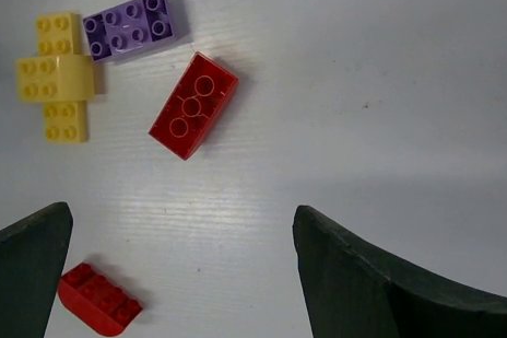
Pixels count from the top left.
- Pushing the yellow lego at (63, 118) in a straight line until it touches the red lego at (198, 102): which way does the yellow lego at (63, 118) travel in the camera's view, left or right?
- Right
- Rotate this picture by 180°. Which side is the red lego at (198, 102) on relative to the yellow brick at (47, 78), left or right?
- Left
- Of right or left, which half of the picture lacks the purple lego at (139, 23)?
- Right
- Suppose the camera were aimed squarely at the purple lego at (139, 23). Which way, right or left, should it pan to center the yellow brick at (47, 78)?
- Left
